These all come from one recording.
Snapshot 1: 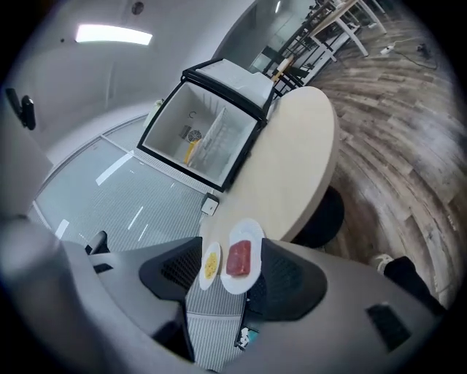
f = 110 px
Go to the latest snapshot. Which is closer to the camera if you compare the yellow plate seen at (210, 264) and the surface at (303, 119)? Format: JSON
{"value": "surface at (303, 119)"}

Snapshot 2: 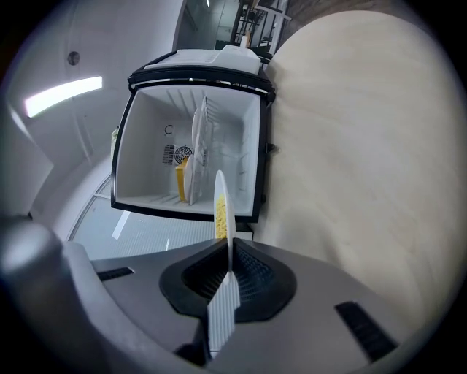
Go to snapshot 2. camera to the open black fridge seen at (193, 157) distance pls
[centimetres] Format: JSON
{"value_cm": 31.7}

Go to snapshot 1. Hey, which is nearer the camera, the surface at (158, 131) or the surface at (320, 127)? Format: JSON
{"value": "surface at (320, 127)"}

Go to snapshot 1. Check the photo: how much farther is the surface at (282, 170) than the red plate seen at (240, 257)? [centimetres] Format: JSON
{"value_cm": 5.7}

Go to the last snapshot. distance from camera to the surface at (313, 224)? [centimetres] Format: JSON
{"value_cm": 15.5}

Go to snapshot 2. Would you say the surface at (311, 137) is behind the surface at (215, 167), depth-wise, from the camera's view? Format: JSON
{"value": false}

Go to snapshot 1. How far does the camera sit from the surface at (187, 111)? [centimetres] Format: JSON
{"value_cm": 59.9}

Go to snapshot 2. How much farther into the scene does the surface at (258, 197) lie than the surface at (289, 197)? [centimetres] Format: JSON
{"value_cm": 8.6}

